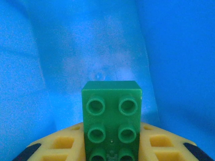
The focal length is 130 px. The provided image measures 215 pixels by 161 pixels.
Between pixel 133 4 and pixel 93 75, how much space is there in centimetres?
9.8

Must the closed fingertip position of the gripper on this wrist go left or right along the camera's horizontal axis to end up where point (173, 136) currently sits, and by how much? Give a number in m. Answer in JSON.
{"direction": "right", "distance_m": 0.032}

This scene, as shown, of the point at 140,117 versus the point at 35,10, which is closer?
the point at 140,117

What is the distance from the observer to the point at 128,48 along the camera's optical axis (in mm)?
159

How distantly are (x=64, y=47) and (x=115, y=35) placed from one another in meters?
0.062

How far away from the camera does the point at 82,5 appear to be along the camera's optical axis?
15.3 cm

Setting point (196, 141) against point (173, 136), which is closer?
point (173, 136)

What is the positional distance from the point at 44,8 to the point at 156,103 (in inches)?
6.82

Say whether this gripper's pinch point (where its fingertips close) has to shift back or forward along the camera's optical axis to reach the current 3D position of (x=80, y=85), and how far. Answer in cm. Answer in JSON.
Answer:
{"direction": "forward", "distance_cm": 6.5}

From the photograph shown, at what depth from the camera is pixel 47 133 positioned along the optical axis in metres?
0.137

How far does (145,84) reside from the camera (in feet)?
0.530

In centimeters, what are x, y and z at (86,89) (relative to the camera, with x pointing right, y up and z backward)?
(-1.1, -0.5, -6.8)

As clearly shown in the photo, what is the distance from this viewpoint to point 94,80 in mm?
158

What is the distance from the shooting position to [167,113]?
0.475ft

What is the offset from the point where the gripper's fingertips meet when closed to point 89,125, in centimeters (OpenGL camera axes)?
(-1.2, 1.1, 2.1)

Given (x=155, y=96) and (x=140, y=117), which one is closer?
(x=140, y=117)

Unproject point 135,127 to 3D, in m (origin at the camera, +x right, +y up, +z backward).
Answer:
(0.015, -0.025, -0.071)

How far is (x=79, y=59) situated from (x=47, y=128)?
83 mm

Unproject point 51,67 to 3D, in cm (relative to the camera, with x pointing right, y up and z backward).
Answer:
(-6.8, 1.6, -15.5)

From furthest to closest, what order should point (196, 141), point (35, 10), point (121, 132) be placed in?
point (35, 10) > point (196, 141) > point (121, 132)

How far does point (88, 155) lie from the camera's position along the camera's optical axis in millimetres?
75

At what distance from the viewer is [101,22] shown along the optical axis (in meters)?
0.156

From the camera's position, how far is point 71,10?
153 millimetres

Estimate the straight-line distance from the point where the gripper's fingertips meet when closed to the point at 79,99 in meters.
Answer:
0.076

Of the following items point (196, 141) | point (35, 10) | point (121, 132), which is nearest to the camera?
point (121, 132)

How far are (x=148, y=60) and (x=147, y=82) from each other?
2.8cm

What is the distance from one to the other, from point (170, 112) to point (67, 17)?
0.157m
